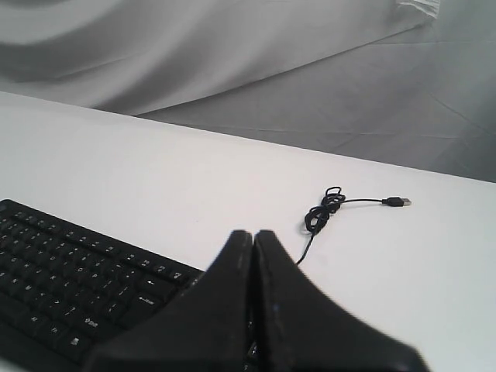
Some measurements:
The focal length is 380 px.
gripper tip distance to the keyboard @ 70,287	29.4 cm
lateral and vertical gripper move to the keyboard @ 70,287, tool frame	16.2 cm to the left, 14.9 cm down
